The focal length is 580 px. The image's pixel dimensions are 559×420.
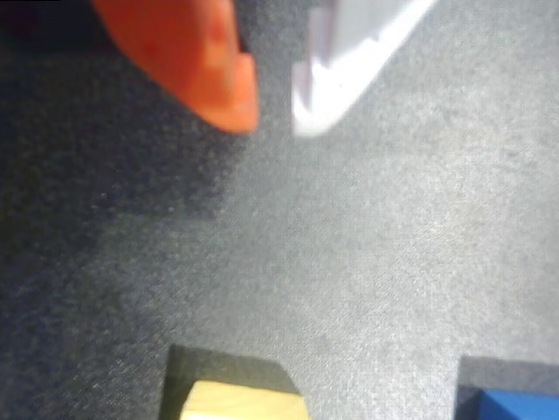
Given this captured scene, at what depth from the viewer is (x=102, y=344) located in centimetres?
10.4

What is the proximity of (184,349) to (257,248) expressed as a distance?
2.3cm

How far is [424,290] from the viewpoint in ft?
0.37

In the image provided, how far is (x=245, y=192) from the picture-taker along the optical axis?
10.9 centimetres

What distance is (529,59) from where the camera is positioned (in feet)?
0.38

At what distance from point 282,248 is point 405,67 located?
0.04m

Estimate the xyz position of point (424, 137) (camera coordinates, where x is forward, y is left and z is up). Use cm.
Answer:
(11.4, -2.5, 1.4)

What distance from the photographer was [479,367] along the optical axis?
0.11 m

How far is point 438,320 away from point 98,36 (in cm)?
8.6

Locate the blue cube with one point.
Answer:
(514,408)

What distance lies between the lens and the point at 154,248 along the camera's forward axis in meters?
0.11

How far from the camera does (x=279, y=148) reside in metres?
0.11

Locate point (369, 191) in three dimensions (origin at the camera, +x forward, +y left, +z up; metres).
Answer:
(0.112, -0.014, 0.003)

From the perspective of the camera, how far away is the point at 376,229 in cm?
11.2

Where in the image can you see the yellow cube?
(244, 403)
